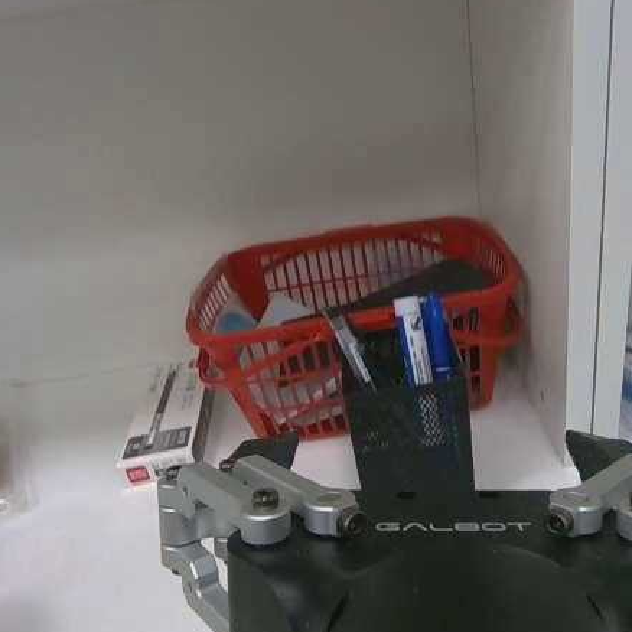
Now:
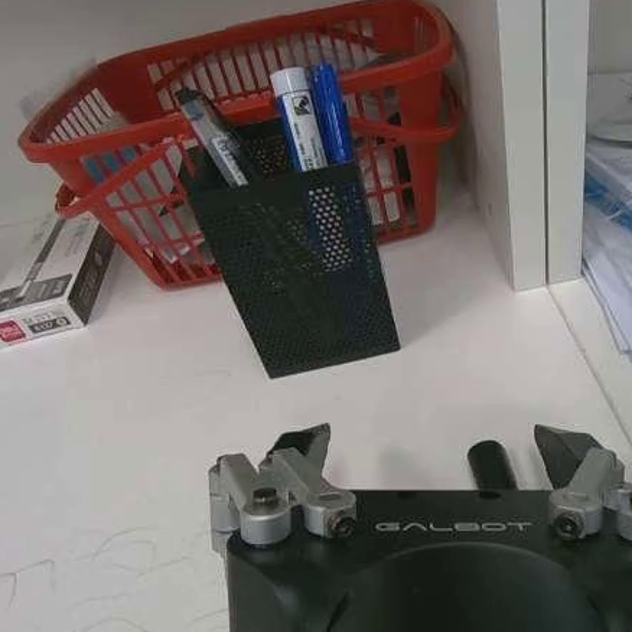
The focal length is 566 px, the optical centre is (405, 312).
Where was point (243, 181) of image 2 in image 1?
[368, 377]
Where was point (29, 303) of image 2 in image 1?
[158, 451]
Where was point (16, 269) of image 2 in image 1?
[139, 417]
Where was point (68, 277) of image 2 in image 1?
[188, 429]
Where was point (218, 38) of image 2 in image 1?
[319, 239]
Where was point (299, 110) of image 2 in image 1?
[414, 326]
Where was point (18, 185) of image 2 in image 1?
[130, 338]
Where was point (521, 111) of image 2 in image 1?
[580, 341]
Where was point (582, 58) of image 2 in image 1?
[624, 309]
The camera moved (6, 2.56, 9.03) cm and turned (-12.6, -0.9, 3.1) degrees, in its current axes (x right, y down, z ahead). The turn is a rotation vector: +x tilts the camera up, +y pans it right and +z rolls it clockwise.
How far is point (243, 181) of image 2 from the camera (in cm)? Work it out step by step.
In image 1: (368, 377)
Lens distortion: small
With the camera's turn undone = (368, 377) rotated by (12.6, 0.9, -3.1) degrees = (377, 254)
Disparity in x = 377 - 243 = 134 px
Pixels from centre = 377 - 405 = -28 px
Depth = (focal length * move right - pixels from centre * move ahead) / disparity = (566 * 6 - (-28) * 9.03) / 134 = (3396 - (-252.84)) / 134 = 3648.84 / 134 = 27.2 cm
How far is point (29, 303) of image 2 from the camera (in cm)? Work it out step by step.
In image 1: (158, 451)
Lens distortion: small
With the camera's turn undone = (158, 451) rotated by (12.6, 0.9, -3.1) degrees = (180, 336)
Disparity in x = 180 - 29 = 151 px
Pixels from centre = 180 - 405 = -225 px
Depth = (focal length * move right - pixels from centre * move ahead) / disparity = (566 * 6 - (-225) * 9.03) / 151 = (3396 - (-2031.75)) / 151 = 5427.75 / 151 = 35.9 cm
